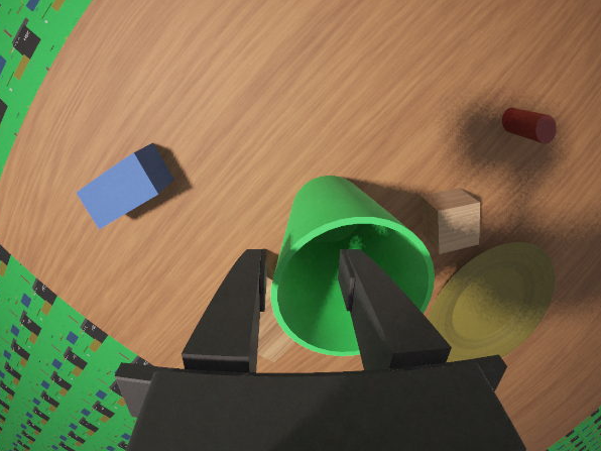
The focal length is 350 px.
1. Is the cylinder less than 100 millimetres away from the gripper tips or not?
Nope.
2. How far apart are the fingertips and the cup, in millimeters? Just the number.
96
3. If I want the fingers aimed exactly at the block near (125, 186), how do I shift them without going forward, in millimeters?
111 to the left / 13 up
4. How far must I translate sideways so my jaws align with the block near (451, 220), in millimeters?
109 to the right
